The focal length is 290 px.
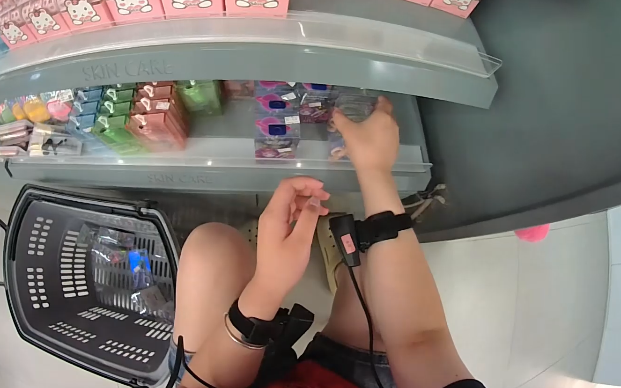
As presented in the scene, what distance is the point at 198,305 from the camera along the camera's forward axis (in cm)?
34.7

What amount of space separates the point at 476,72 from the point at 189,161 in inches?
19.66

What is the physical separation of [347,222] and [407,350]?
18.6 cm

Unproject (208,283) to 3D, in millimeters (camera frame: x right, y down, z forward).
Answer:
(-130, 119, 345)

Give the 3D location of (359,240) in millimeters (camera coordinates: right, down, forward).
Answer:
(64, 60, 371)

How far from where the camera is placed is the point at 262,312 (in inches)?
12.03

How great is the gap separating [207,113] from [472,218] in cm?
58.4

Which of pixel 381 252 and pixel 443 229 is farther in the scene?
pixel 443 229

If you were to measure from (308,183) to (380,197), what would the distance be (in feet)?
0.33

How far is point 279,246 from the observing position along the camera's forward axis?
29.9cm

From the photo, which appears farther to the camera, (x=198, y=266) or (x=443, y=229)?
(x=443, y=229)

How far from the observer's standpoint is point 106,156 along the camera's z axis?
1.486 feet

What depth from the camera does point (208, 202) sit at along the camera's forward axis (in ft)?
2.78

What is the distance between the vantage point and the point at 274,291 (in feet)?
0.99

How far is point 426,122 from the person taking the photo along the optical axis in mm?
662

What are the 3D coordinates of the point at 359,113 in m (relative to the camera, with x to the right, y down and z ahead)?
(0.083, -0.134, 0.471)

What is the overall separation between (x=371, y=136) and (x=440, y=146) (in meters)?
0.31

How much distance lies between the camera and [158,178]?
1.606ft

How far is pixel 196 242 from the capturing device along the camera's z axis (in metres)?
0.37

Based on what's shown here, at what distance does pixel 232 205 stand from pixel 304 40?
2.064 feet
